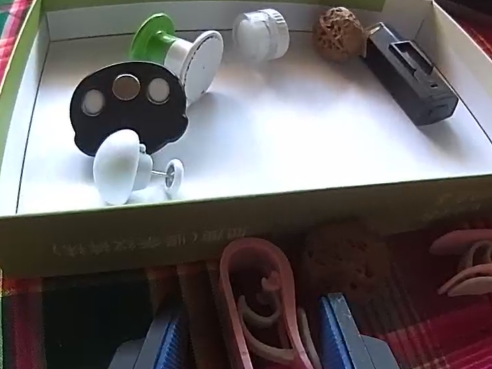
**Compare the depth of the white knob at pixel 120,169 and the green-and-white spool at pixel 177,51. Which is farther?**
The green-and-white spool

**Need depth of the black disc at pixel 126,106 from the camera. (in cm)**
15.1 cm

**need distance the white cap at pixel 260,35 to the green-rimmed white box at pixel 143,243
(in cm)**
12.2 cm

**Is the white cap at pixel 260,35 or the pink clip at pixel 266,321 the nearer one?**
The pink clip

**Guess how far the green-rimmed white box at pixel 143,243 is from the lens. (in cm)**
11.7 cm

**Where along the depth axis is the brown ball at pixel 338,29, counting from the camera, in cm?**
20.4 cm

